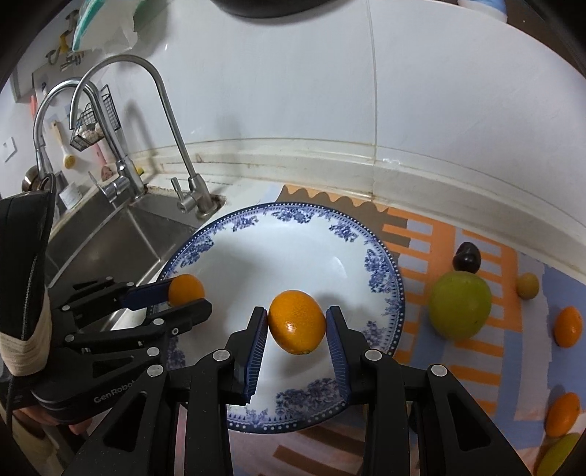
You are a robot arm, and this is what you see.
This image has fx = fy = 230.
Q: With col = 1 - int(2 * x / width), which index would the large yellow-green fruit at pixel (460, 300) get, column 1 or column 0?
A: column 0
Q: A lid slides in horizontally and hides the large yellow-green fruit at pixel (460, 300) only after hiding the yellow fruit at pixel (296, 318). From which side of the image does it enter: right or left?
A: left
